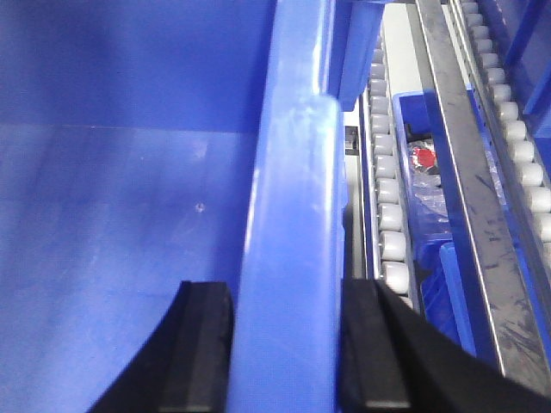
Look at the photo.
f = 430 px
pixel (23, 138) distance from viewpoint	319 mm
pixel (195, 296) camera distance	103 mm
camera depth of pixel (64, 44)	252 mm
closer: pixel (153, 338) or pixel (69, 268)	pixel (153, 338)
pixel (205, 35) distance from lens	239 mm
